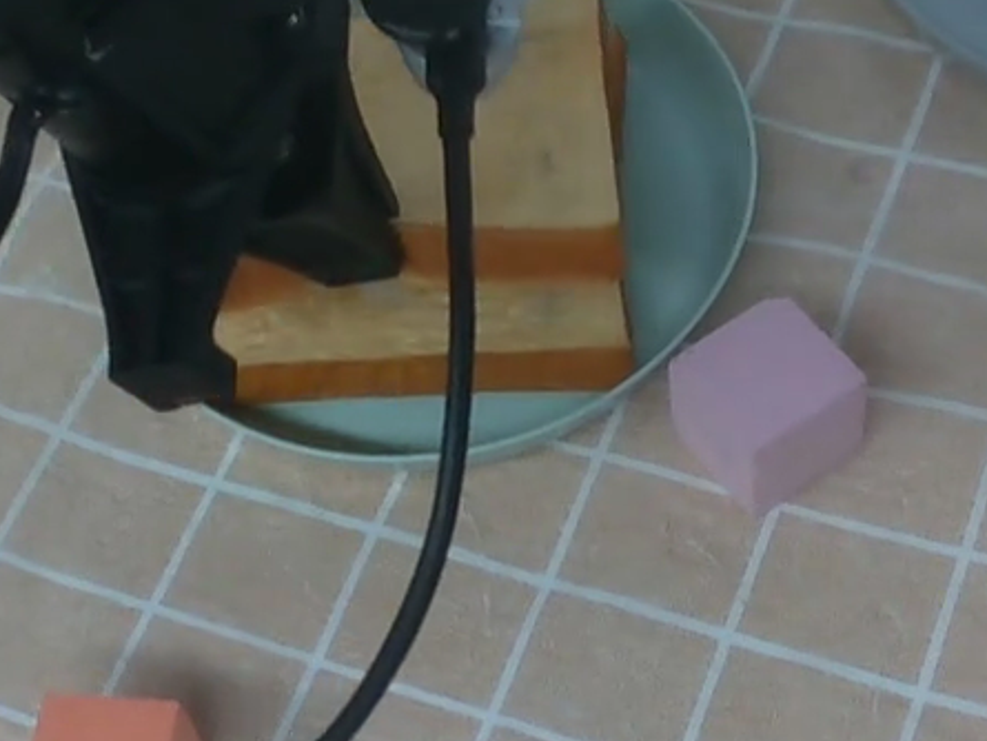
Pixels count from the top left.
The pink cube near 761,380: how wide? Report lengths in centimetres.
4.5 centimeters
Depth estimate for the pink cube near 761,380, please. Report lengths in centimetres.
49.4 centimeters
